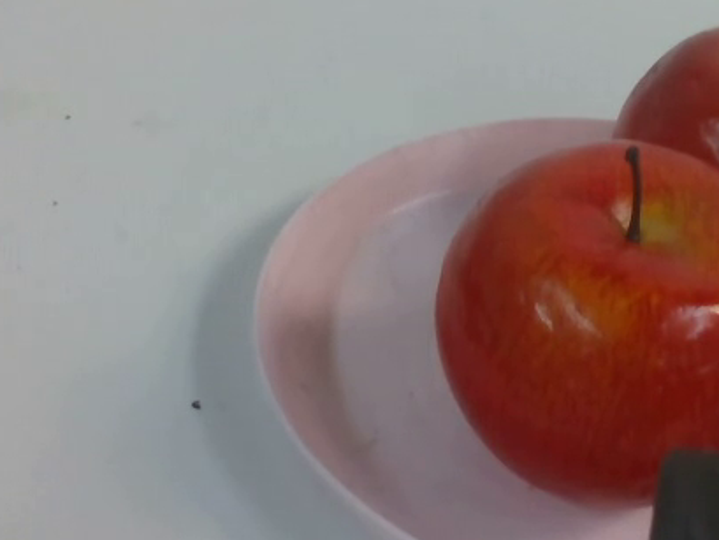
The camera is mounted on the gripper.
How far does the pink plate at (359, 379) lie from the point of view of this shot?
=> In this image, the depth of the pink plate at (359, 379) is roughly 281 millimeters.
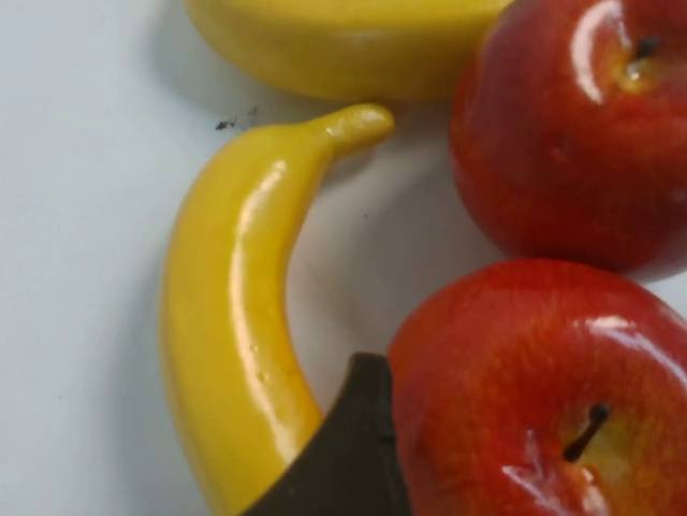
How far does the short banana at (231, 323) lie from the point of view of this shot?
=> In this image, the depth of the short banana at (231, 323) is roughly 168 millimeters.
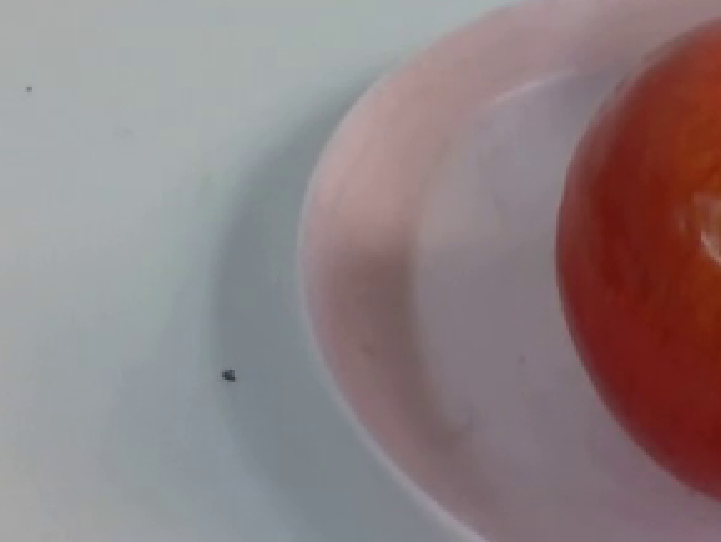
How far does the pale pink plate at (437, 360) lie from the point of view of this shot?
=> In this image, the depth of the pale pink plate at (437, 360) is roughly 278 millimeters.
